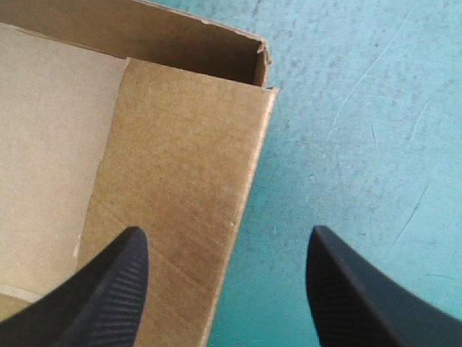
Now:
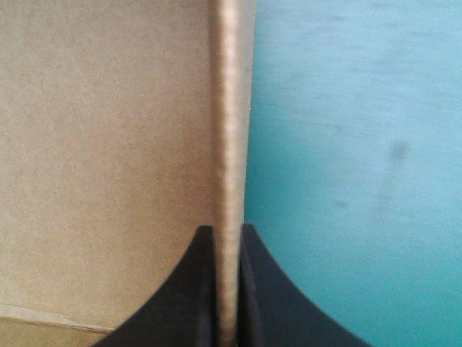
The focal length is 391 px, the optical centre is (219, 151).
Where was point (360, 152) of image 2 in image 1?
out of view
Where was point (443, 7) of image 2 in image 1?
out of view
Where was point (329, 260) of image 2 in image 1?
[458, 246]
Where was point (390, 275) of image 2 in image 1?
out of view
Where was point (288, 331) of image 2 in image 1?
on the gripper
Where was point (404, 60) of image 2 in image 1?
out of view
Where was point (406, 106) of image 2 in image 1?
out of view
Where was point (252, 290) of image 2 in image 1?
on the gripper
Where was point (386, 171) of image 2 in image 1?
out of view
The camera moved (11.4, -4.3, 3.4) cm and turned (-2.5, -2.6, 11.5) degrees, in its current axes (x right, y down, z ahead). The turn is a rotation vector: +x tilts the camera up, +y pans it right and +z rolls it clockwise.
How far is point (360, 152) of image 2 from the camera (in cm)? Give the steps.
Match in image 1: out of view, so can't triangulate
Depth: about 20.8 cm
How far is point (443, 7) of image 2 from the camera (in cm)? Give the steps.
Match in image 1: out of view, so can't triangulate
Depth: about 19.5 cm
